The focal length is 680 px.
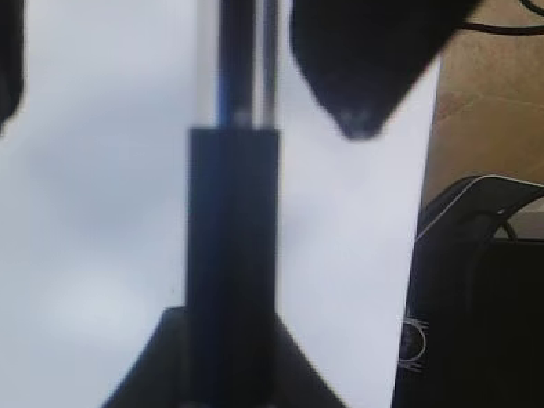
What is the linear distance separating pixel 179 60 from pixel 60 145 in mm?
79

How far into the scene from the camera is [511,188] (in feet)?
3.034

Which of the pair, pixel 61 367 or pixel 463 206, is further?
pixel 463 206

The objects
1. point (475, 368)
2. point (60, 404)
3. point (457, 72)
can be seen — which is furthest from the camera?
point (457, 72)

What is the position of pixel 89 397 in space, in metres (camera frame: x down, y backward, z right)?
(0.093, -0.324, -0.088)

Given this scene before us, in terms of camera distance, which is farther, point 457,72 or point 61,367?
point 457,72

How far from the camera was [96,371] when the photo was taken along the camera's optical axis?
327 millimetres

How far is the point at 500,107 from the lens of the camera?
1142 mm

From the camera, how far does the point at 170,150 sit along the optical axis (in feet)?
1.161

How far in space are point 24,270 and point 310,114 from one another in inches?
6.62

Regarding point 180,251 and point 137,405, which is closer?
point 137,405

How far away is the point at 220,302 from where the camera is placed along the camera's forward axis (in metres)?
0.070

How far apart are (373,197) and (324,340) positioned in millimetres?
75

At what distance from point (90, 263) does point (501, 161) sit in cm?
91.1

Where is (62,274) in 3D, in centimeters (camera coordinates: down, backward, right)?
(3.6, -33.8, -10.6)

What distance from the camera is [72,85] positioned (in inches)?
14.23

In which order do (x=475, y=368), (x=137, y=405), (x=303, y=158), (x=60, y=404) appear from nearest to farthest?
(x=137, y=405), (x=60, y=404), (x=303, y=158), (x=475, y=368)

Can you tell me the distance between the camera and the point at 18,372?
327 mm

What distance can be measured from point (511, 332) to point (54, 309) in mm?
501

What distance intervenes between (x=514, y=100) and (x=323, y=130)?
0.879 metres

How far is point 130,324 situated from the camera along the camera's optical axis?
1.091ft

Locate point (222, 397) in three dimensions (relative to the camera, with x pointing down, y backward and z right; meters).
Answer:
(0.021, -0.076, -0.006)

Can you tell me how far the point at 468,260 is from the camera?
2.782 feet
